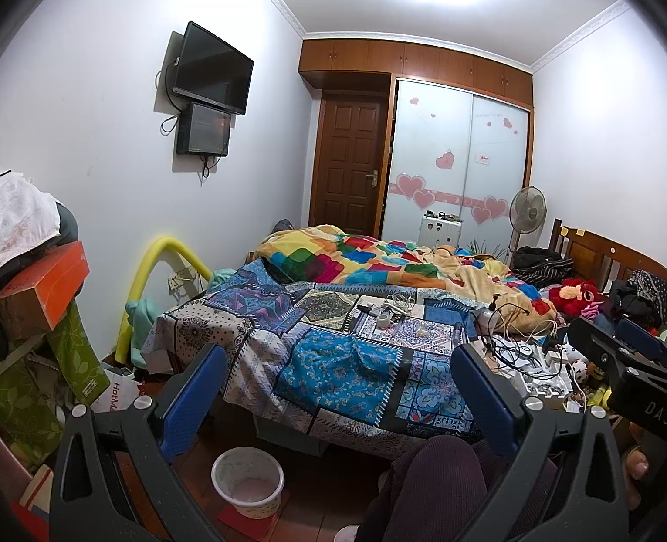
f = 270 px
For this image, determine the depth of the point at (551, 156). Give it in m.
1.598 m
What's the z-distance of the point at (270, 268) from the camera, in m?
1.137 m
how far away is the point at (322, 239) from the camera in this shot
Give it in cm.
128.8 cm
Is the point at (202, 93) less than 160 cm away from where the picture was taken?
Yes
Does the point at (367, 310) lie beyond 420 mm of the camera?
Yes
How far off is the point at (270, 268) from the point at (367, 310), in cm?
52.9 cm
